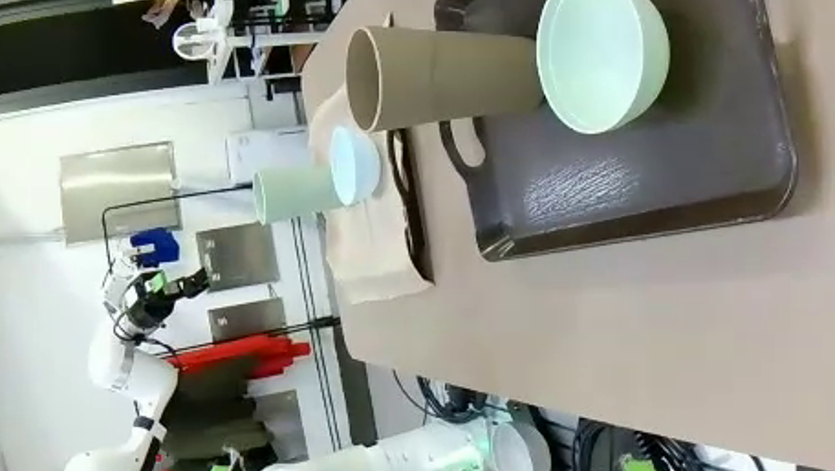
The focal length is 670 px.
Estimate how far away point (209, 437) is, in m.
4.07
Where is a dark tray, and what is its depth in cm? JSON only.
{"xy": [707, 160], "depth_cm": 41.2}
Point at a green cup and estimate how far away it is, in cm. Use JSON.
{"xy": [288, 193], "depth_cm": 101.6}
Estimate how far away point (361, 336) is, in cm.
122.2
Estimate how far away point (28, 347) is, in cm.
404.0
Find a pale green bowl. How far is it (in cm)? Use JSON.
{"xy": [601, 32], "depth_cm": 45.4}
